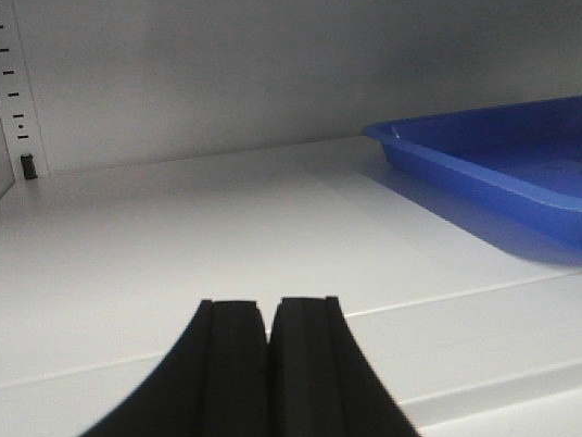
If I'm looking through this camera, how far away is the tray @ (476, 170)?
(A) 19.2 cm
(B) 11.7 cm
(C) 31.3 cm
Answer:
C
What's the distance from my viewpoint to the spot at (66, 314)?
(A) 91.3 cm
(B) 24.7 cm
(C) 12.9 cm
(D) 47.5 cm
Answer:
B
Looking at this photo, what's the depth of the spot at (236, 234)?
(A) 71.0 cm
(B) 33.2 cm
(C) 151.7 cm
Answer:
B
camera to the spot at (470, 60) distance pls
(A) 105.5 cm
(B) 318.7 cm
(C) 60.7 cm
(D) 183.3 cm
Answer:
C
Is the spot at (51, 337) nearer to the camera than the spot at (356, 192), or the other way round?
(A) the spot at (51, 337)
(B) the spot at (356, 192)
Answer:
A
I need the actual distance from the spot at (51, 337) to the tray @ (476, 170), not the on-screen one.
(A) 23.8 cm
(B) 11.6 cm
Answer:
A
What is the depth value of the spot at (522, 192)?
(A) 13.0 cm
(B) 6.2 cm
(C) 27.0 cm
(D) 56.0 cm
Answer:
C
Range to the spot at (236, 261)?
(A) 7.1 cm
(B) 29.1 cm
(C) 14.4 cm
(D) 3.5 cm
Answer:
B
